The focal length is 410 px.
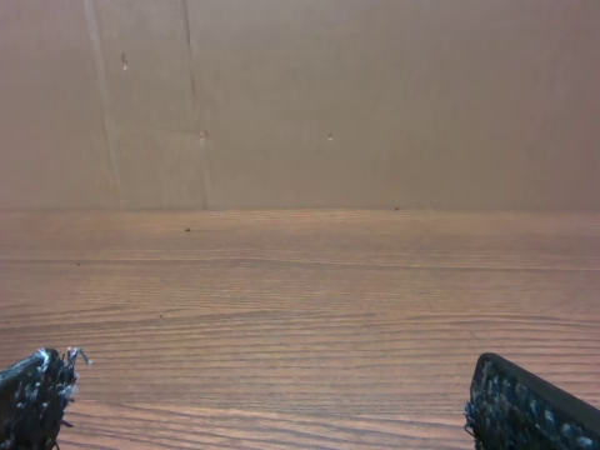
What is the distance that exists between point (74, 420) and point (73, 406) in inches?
0.57

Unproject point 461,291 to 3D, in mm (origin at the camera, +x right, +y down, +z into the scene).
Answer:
(170, 70, 436)

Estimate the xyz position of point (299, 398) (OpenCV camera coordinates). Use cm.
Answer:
(-0.1, 13.3, 31.2)

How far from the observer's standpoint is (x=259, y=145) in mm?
602

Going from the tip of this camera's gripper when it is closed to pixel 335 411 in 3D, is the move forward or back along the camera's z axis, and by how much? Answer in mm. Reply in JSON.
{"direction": "forward", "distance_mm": 207}

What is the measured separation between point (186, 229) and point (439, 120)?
0.390 m

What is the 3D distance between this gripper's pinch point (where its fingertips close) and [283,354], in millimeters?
272

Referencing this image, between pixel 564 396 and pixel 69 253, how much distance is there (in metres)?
0.576

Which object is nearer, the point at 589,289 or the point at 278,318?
the point at 278,318

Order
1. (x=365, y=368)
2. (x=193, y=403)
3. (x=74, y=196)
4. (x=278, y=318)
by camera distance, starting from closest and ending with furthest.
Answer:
(x=193, y=403) < (x=365, y=368) < (x=278, y=318) < (x=74, y=196)

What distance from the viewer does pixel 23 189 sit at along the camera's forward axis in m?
0.646

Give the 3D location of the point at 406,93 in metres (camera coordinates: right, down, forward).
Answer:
(0.146, -0.181, 0.563)

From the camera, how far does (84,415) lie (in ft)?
0.976

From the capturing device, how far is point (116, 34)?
543mm

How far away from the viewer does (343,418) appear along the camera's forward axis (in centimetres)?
29.6

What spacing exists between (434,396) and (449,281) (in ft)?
0.549

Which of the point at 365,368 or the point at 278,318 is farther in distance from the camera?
the point at 278,318

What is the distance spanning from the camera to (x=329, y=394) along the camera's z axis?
1.036 ft

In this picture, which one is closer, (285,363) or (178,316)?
(285,363)

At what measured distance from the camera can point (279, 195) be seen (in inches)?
24.97

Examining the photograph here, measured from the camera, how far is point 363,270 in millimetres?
477

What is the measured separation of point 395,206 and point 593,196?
28.4 cm

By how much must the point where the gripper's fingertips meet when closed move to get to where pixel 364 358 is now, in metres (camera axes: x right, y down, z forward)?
(0.060, 0.079, 0.255)

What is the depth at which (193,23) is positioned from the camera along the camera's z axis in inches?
21.03

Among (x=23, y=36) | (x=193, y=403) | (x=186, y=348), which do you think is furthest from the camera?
(x=23, y=36)

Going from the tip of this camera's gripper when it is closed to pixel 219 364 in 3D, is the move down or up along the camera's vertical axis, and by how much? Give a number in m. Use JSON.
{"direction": "down", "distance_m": 0.085}

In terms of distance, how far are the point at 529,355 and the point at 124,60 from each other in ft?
1.954
